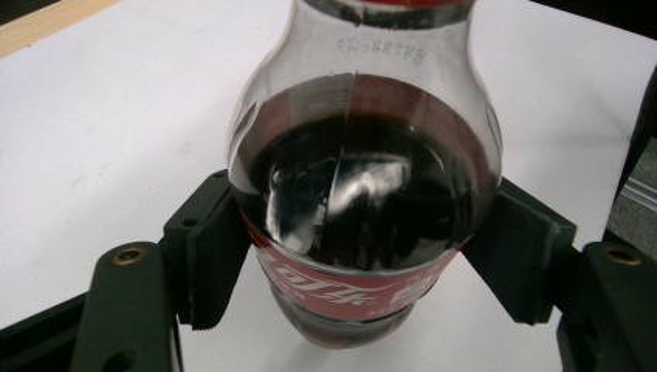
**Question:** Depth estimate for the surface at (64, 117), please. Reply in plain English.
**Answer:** Maybe 271 mm.

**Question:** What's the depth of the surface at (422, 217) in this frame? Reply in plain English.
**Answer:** Estimated at 72 mm.

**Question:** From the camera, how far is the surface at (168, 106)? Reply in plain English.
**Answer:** Roughly 279 mm.

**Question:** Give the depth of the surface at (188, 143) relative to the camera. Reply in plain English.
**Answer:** Somewhere near 258 mm.

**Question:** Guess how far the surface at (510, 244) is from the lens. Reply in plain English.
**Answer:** Around 85 mm.

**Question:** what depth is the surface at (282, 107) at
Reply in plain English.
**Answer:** Looks like 75 mm.

